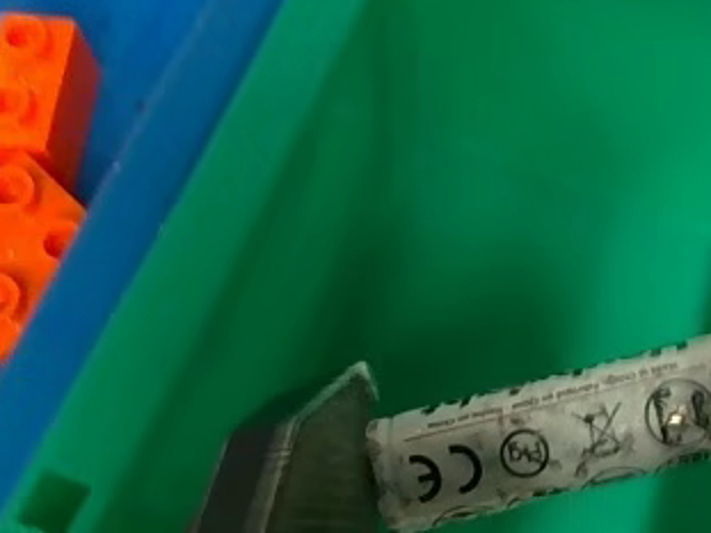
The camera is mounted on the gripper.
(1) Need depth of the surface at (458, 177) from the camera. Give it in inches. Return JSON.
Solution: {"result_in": 8}
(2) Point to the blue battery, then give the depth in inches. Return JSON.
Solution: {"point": null, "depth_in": null}
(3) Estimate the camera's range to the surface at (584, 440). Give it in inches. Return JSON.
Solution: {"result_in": 4}
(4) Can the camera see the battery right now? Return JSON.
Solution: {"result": true}
